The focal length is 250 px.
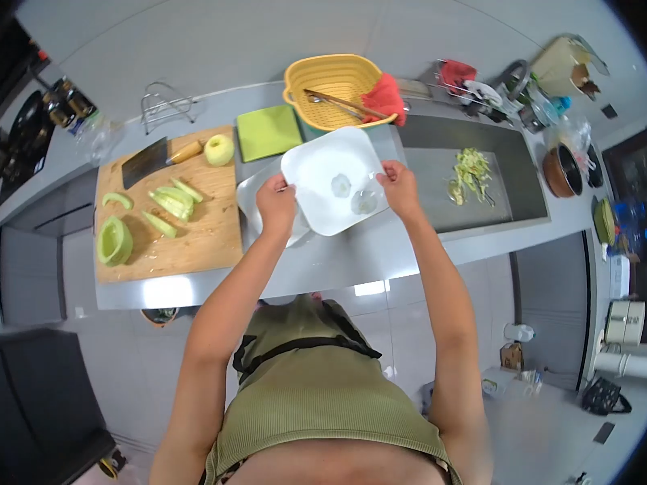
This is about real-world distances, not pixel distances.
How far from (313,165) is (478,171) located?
0.775 metres

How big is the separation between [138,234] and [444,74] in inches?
36.92

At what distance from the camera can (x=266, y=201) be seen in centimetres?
37.6

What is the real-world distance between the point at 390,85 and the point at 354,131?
20.8 cm

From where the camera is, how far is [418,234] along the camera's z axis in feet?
1.266

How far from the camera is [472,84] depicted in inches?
19.86

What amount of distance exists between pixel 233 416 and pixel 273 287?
1.136 feet

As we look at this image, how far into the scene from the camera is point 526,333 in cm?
115.7

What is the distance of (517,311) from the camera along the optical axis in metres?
1.282

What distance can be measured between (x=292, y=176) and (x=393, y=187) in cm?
18.4

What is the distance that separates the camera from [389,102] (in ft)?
1.673

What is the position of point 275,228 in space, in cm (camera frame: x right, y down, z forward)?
(-7.1, -2.0, 36.5)

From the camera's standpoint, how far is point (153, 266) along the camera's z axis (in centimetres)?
49.3

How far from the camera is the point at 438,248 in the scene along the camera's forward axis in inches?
14.73

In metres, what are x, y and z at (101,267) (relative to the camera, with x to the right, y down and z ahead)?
(-0.591, 0.066, 0.460)

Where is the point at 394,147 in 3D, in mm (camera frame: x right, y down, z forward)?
(188, -248, 601)

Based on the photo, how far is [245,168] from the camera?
1.870 feet

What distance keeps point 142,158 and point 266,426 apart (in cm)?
66.4
